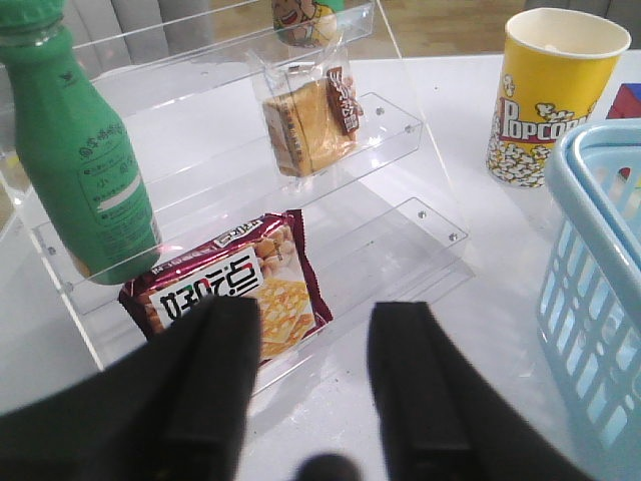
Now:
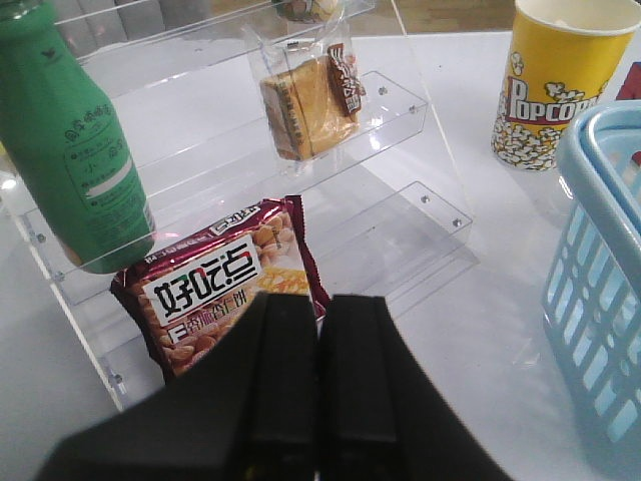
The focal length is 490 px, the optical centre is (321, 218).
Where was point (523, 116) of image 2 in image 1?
[515, 135]
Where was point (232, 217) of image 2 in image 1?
[236, 231]
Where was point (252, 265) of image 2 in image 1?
[255, 276]
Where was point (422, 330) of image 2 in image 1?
hidden
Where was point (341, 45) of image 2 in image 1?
[339, 68]
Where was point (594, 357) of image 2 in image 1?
[585, 365]
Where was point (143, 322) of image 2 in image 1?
[149, 330]
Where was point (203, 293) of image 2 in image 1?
hidden
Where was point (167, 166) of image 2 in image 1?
[172, 184]
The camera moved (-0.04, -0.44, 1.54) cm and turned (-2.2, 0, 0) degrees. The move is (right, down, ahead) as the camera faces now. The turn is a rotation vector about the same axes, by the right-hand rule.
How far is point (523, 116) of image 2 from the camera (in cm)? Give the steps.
Same point in image 1: (515, 135)
Lens distortion: small
Corrected for the turn = (515, 135) rotated by (2.2, 0, 0) degrees = (516, 116)
Parallax in x = 516 - 523 = -7 px, too small to triangulate
Estimated depth ≈ 53.7 cm
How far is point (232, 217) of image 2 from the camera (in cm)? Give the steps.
Same point in image 1: (236, 231)
Lens distortion: small
Corrected for the turn = (236, 231) rotated by (2.2, 0, 0) degrees = (236, 212)
Parallax in y = 212 - 217 = -5 px, too small to triangulate
Estimated depth ≈ 36.2 cm
